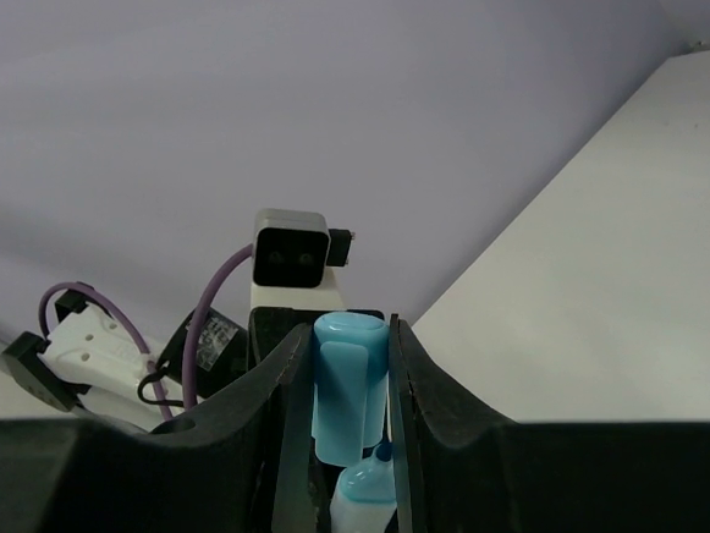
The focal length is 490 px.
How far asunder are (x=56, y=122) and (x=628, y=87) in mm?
832

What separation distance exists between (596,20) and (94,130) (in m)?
0.74

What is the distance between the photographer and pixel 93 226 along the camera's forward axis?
27.36 inches

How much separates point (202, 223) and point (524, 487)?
0.73m

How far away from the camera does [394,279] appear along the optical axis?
78.1 centimetres

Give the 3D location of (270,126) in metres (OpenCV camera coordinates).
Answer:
(-0.120, -0.200, 0.694)

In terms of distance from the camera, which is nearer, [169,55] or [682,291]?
[682,291]

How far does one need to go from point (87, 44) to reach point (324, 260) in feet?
1.81

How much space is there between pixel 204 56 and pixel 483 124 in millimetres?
410

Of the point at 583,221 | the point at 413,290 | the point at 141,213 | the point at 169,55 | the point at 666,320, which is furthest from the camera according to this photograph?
the point at 413,290

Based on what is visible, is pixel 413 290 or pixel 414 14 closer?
pixel 414 14

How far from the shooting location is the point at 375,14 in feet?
2.20

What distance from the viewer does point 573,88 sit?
728 mm

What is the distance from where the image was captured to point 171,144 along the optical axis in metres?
0.68

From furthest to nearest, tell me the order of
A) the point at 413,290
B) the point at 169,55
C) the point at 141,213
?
the point at 413,290
the point at 141,213
the point at 169,55

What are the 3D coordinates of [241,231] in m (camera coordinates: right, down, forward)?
(-0.170, -0.052, 0.731)

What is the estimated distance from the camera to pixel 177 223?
0.71 m

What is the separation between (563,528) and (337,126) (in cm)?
71.2

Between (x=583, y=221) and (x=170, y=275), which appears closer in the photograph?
(x=583, y=221)

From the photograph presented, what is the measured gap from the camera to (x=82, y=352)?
431 mm

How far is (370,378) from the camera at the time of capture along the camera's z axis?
13.9 cm

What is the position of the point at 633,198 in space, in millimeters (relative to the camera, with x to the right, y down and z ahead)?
(326, -79, 552)

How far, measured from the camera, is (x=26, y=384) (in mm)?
463
